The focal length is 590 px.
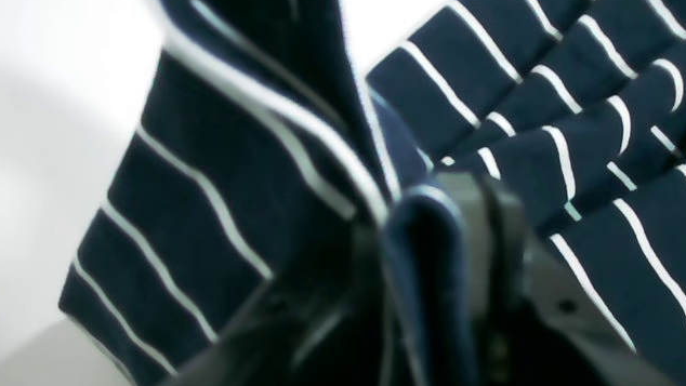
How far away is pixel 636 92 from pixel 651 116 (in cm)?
1.1

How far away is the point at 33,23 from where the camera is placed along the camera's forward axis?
0.256m

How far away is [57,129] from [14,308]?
0.230ft

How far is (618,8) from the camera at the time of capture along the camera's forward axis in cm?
23.0

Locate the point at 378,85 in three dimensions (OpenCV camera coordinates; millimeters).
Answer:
(15, -42, 240)

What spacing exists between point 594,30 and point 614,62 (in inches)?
0.58

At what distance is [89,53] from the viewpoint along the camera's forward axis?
25.2 centimetres

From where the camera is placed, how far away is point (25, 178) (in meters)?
0.246

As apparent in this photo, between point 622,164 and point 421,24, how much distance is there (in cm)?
10.0

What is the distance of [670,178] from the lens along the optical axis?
0.711 ft

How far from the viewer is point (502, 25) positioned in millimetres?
241

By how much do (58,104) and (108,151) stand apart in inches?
1.05

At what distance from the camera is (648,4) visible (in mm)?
231

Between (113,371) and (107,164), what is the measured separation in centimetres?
7.9

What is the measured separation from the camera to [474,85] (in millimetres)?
238

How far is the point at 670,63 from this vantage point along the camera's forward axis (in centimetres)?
22.5

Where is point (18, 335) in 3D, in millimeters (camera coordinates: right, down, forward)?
(-120, 54, 236)

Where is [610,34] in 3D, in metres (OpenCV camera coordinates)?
(0.108, -0.064, 0.229)
